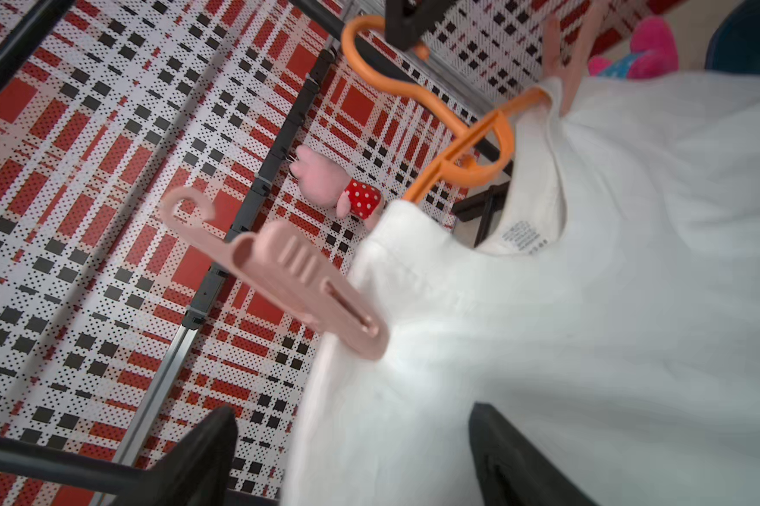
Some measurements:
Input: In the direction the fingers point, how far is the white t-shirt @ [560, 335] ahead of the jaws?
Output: 30 millimetres or so.
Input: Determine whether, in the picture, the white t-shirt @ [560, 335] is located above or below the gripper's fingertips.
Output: In the picture, the white t-shirt @ [560, 335] is above the gripper's fingertips.
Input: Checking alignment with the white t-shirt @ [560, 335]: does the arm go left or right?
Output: Right!
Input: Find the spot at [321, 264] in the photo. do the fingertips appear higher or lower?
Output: In the photo, the fingertips appear lower than the spot at [321, 264].
